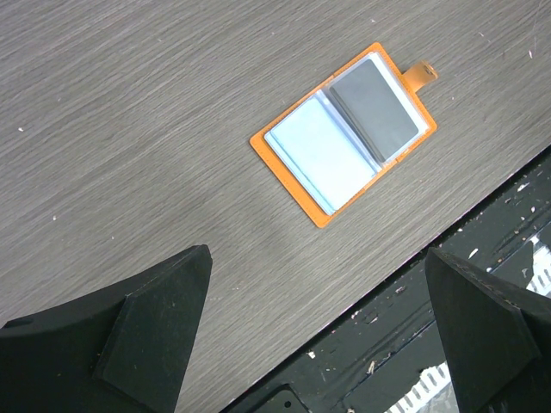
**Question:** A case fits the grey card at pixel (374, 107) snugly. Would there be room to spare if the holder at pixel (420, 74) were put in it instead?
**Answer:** no

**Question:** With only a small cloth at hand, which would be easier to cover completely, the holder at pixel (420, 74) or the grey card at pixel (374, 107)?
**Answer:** the grey card

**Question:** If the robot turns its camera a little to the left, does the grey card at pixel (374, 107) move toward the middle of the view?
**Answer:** no

